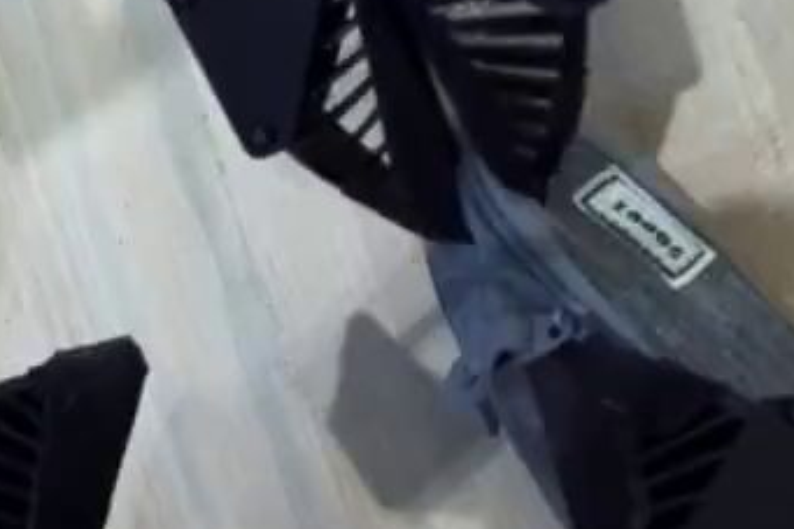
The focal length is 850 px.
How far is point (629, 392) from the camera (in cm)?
16.0
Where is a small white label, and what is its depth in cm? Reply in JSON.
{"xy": [613, 196], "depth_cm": 22.6}
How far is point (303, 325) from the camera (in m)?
0.324
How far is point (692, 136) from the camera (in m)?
0.256
